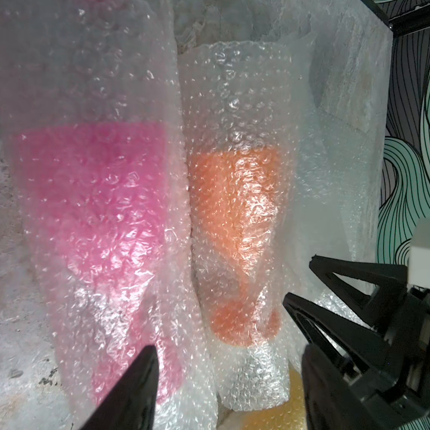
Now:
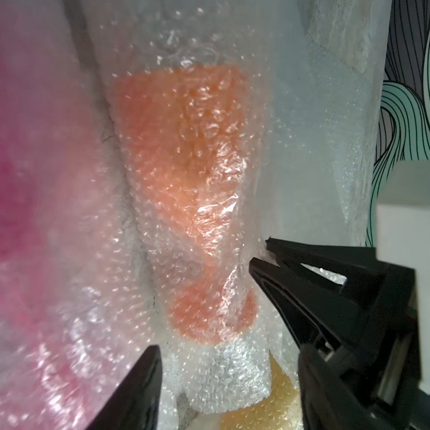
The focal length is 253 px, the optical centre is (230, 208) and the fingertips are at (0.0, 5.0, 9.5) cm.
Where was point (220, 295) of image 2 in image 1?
[254, 305]
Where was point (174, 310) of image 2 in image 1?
[215, 317]
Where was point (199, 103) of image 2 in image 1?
[250, 172]
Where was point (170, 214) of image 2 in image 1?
[222, 242]
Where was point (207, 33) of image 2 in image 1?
[258, 132]
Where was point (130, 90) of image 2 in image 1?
[207, 162]
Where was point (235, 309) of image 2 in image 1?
[264, 318]
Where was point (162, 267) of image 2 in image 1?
[207, 283]
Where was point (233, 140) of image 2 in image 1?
[270, 195]
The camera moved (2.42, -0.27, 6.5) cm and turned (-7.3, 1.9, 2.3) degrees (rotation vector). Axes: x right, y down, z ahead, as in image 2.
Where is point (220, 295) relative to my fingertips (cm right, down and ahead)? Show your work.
In image 1: (254, 305)
Lens distortion: small
Corrected for the turn = (254, 305) rotated by (7.3, -1.9, -2.3) degrees = (248, 269)
Shift in x = 248 - 220 = 28 px
Pixels from centre = 248 - 230 = 18 px
Depth = (focal length × move right - pixels from centre × move ahead) / shift = (253 × 2.42 - 18 × 6.5) / 28 = (612.26 - 117) / 28 = 495.26 / 28 = 17.7 cm
Right of the camera ≈ -0.7 cm
Down from the camera ≈ 5.7 cm
From the fingertips = (right, down, depth) - fingertips = (-0.7, 5.7, 17.7) - (0.0, 5.0, 9.5) = (-0.7, 0.7, 8.2) cm
Between the fingers? no
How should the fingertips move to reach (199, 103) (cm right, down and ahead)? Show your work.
In image 1: (250, 172)
Lens distortion: small
Corrected for the turn = (250, 172) rotated by (7.3, -1.9, -2.3) degrees = (240, 138)
Shift in x = 240 - 199 = 41 px
Pixels from centre = 240 - 230 = 10 px
Depth = (focal length × move right - pixels from centre × move ahead) / shift = (253 × 2.42 - 10 × 6.5) / 41 = (612.26 - 65) / 41 = 547.26 / 41 = 13.3 cm
Right of the camera ≈ -1.6 cm
Down from the camera ≈ -5.2 cm
From the fingertips = (right, down, depth) - fingertips = (-1.6, -5.2, 13.3) - (0.0, 5.0, 9.5) = (-1.6, -10.2, 3.8) cm
Between the fingers? no
